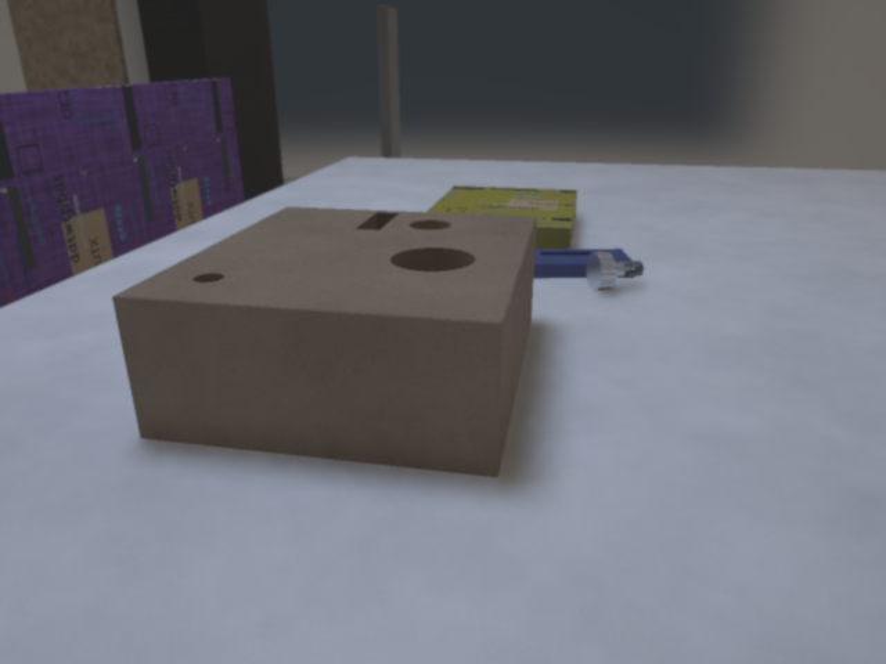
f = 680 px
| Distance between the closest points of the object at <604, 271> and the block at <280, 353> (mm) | 62 mm |
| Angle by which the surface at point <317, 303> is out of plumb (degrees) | 89° |
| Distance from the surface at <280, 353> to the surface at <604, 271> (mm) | 237 mm |
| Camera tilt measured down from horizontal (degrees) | 22° |
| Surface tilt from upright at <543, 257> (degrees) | 88° |
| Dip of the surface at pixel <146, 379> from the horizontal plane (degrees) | 90° |
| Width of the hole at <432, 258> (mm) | 36 mm |
